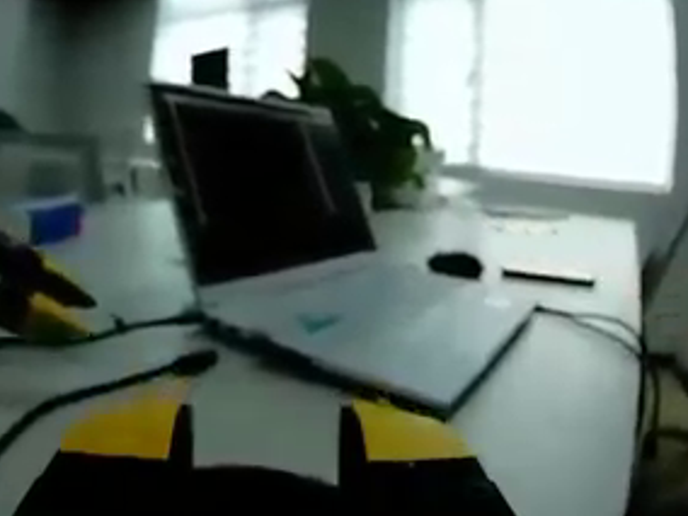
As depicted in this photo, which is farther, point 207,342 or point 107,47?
point 107,47

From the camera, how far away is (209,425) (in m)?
0.31

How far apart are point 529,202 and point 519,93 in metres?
0.61

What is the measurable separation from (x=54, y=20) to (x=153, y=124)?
5513 mm

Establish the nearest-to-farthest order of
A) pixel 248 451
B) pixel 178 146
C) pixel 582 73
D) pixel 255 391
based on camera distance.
pixel 248 451, pixel 255 391, pixel 178 146, pixel 582 73

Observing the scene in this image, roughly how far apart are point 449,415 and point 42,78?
5.60m

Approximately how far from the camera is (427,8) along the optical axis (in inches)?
112.74

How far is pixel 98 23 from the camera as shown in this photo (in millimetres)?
4607

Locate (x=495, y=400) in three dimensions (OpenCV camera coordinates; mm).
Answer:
(121, 116, 387)

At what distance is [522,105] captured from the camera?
266.8 cm

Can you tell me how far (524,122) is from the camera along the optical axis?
8.784 ft

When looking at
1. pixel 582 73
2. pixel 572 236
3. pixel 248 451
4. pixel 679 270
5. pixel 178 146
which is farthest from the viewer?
pixel 582 73

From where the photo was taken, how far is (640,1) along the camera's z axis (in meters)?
2.18

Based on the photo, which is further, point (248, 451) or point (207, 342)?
point (207, 342)

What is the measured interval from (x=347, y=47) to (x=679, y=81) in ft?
6.93

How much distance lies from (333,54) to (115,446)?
3.47 m

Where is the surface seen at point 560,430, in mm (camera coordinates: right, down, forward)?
(160, 130, 340)

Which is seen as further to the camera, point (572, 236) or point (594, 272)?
point (572, 236)

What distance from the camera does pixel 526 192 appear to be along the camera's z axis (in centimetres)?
272.8

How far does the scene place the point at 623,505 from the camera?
9.72 inches

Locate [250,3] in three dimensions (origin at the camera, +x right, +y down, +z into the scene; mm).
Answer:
(-695, -1968, 3592)

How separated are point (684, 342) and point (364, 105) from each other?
230.9 centimetres

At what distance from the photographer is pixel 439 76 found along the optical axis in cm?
290.6
